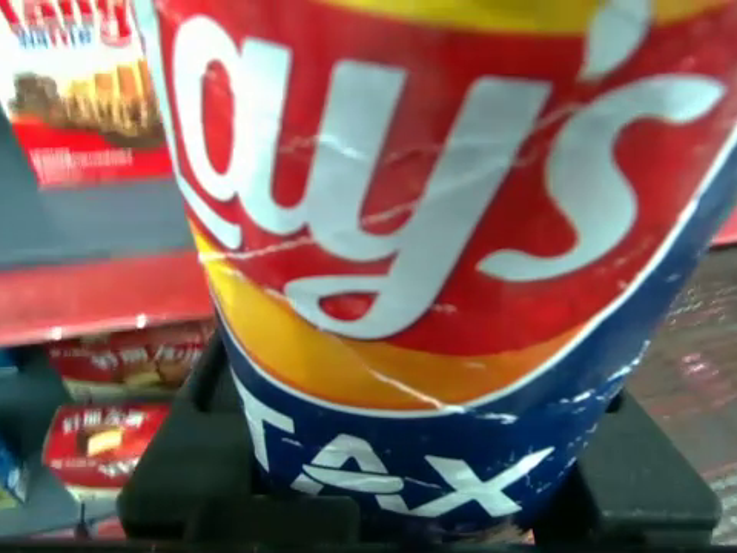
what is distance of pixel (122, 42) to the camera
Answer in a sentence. Relative to the camera, pixel (122, 42) sits at a depth of 0.244 meters.
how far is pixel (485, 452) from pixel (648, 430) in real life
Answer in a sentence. Measured in 3D, the distance from pixel (648, 430) to pixel (485, 452) is 0.037 meters.
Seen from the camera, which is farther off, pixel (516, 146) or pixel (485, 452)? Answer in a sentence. Of the pair pixel (516, 146) and pixel (485, 452), the one farther out is pixel (485, 452).
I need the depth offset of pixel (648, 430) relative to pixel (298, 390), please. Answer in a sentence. Pixel (648, 430) sits deeper in the scene than pixel (298, 390), by 0.024 meters.
